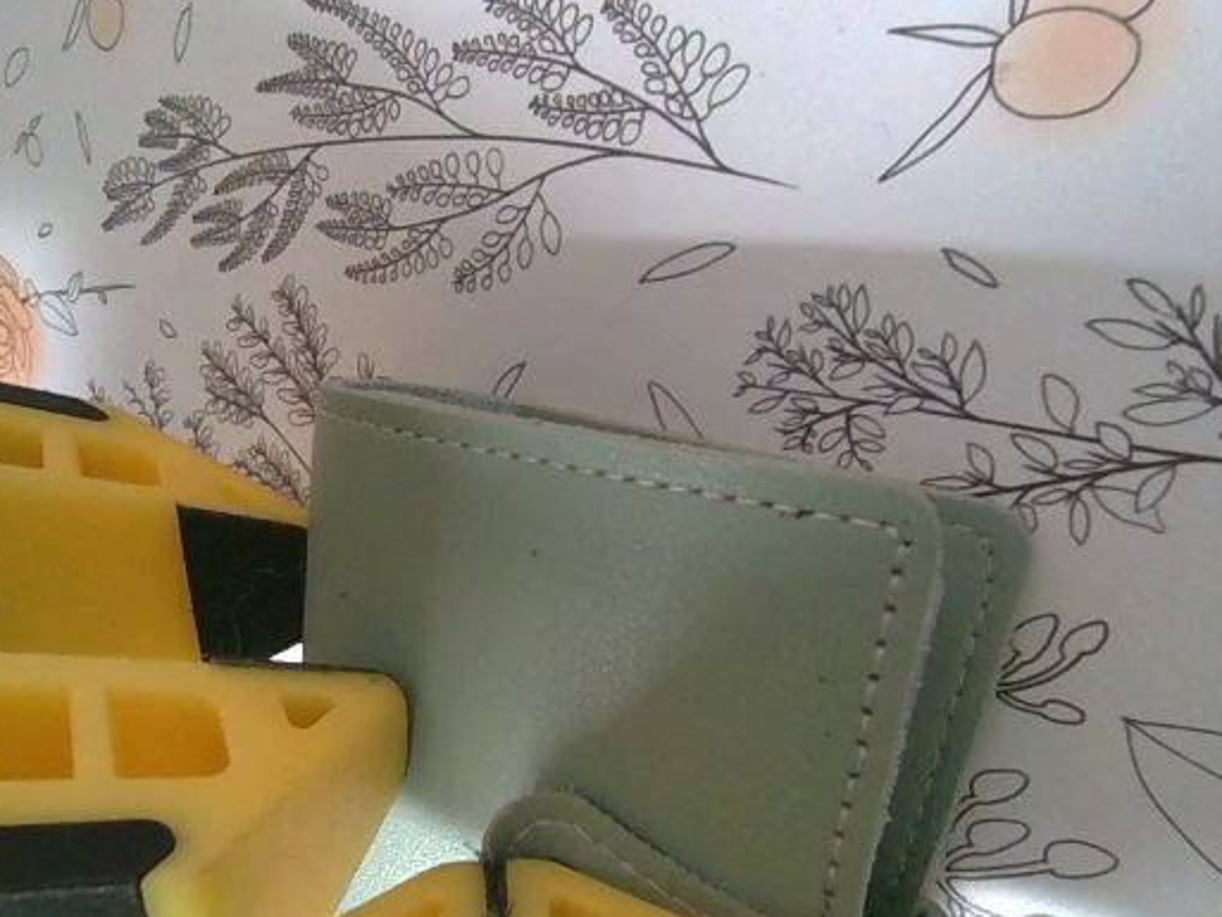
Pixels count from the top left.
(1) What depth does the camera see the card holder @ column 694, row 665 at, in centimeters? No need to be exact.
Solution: Roughly 8 centimeters
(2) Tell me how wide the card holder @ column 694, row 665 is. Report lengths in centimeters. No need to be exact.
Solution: Roughly 4 centimeters
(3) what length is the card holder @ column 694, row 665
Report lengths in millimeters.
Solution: Roughly 73 millimeters
